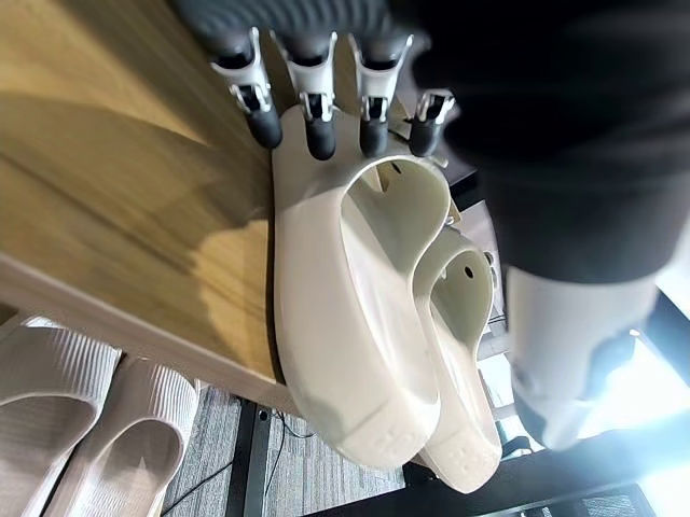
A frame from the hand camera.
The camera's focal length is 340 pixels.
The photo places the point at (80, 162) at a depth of 7.8 centimetres.
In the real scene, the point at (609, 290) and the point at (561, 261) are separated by 1.2 centimetres, point to point.
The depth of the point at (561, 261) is 6.5 centimetres.
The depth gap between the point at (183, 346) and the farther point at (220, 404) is 66.8 centimetres.
